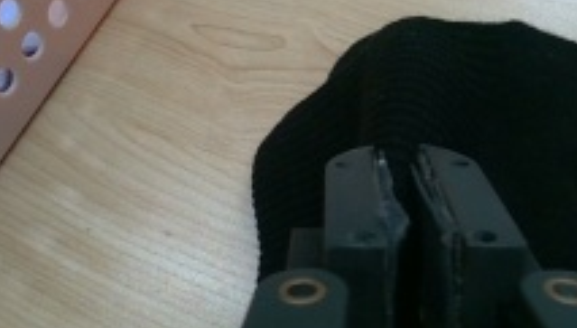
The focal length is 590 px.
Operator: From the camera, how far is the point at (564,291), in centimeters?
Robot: 6.7 centimeters
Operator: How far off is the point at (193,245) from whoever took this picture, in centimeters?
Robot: 18.5 centimeters
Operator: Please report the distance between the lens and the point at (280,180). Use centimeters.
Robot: 16.5 centimeters
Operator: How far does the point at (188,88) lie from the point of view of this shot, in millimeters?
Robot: 213 millimeters
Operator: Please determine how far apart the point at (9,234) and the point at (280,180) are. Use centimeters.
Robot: 9.1 centimeters
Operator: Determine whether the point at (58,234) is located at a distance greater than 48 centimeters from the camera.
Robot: no
